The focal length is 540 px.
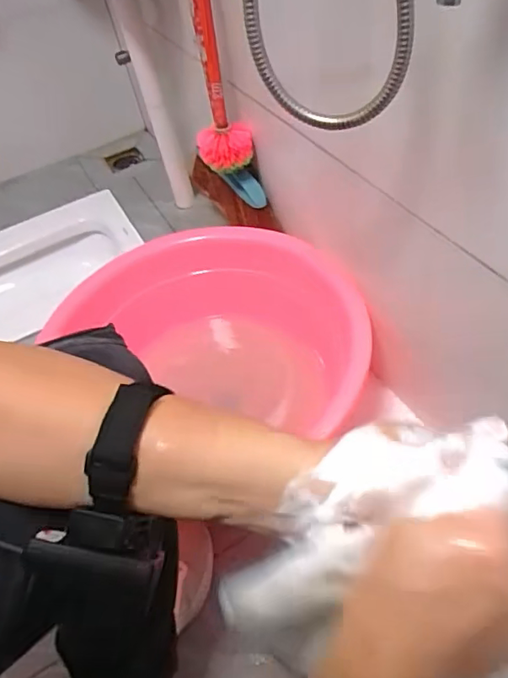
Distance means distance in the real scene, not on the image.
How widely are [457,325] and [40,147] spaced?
129.5 cm

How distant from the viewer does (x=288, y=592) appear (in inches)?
11.72

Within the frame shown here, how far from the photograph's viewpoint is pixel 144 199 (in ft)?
4.548

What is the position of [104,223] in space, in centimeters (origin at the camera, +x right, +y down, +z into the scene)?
(-36.5, -28.8, 133.4)

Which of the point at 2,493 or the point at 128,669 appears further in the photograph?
the point at 128,669

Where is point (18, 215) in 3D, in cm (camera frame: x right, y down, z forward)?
(-60.7, -32.5, 141.2)

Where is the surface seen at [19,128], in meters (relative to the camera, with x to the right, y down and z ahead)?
(-0.648, -0.586, 1.477)

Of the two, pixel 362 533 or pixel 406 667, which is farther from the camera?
pixel 362 533

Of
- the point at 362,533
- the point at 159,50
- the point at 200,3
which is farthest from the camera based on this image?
the point at 159,50

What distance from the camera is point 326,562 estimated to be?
0.972 feet

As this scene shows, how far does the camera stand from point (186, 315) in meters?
1.029

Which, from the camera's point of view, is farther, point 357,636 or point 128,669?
point 128,669

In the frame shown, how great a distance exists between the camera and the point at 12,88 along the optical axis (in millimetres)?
1410

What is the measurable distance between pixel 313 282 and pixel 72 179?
3.113 feet

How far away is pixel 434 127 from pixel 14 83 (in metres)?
1.284

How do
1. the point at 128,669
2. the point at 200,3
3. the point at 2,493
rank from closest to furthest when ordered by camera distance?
1. the point at 2,493
2. the point at 128,669
3. the point at 200,3

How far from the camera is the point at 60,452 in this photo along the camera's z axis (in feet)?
1.023

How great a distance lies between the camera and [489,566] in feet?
0.811

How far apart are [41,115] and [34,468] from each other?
1446 mm

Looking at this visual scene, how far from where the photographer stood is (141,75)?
3.764 feet

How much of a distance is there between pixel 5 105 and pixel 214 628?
1.340m

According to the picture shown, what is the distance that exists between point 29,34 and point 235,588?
4.920ft

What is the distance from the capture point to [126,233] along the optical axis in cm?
131.2
